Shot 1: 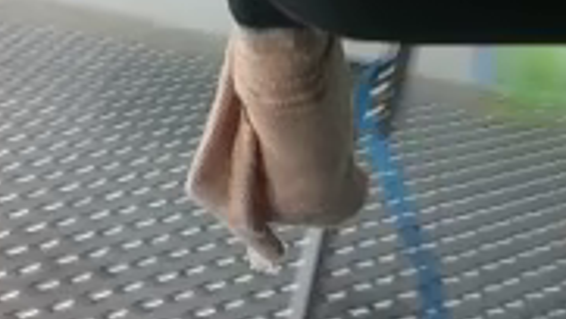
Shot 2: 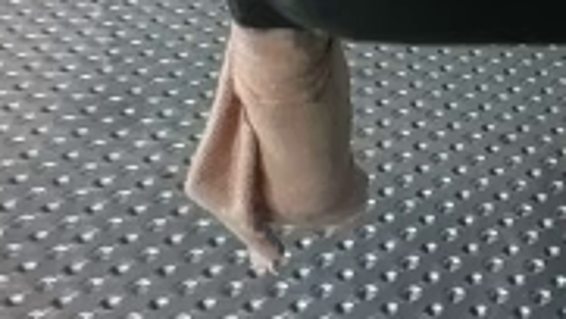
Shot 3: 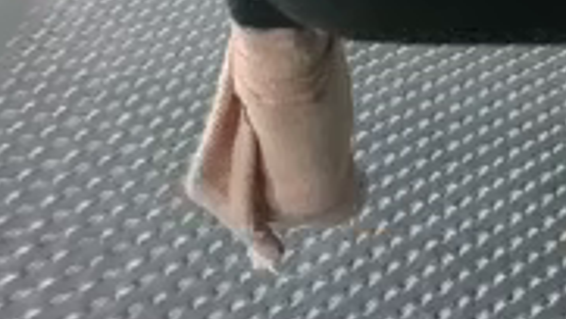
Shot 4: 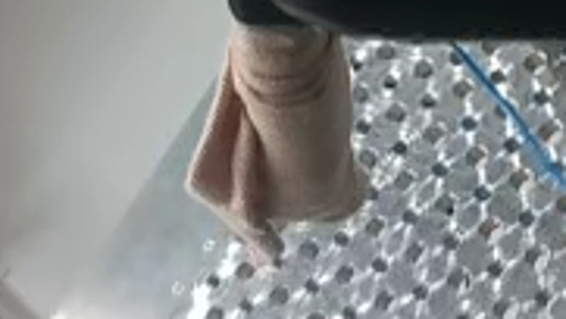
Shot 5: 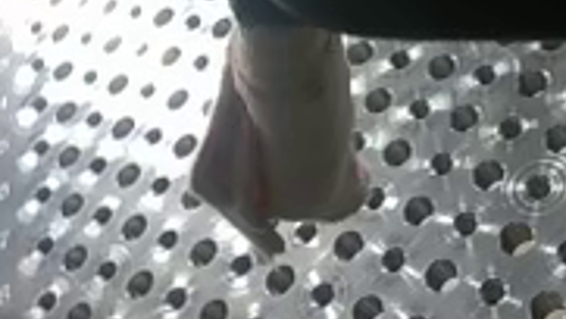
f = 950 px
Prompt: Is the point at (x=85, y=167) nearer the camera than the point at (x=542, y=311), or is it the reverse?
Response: The point at (x=542, y=311).

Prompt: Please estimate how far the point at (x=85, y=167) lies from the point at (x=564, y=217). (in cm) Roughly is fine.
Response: 15 cm.

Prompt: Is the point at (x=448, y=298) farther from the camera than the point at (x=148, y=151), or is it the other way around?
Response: The point at (x=148, y=151).

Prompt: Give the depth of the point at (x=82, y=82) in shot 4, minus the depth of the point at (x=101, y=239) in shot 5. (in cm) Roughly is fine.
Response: 122 cm.

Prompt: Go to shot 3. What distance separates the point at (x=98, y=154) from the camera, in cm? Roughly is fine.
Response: 61 cm.

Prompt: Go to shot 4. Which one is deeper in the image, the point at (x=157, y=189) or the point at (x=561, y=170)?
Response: The point at (x=157, y=189).

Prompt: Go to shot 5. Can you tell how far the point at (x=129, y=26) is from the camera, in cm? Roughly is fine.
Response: 33 cm.

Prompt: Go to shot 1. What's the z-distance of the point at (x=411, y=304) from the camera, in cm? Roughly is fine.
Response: 41 cm.

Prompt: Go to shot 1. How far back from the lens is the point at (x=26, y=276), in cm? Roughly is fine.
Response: 40 cm.

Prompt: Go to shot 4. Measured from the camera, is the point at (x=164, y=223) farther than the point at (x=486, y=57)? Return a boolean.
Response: True

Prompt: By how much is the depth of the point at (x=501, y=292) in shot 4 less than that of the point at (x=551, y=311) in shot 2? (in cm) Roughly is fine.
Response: 12 cm.

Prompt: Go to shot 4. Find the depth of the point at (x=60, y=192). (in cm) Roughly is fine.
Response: 144 cm.

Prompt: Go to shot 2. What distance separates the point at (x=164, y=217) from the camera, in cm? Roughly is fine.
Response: 48 cm.

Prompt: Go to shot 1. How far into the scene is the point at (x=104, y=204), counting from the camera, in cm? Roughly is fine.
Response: 45 cm.

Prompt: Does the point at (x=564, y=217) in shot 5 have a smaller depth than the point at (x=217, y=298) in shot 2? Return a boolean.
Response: True

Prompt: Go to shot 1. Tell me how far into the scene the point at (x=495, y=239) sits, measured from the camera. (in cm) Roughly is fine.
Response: 48 cm.

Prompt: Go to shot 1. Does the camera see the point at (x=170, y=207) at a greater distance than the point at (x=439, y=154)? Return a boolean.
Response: False

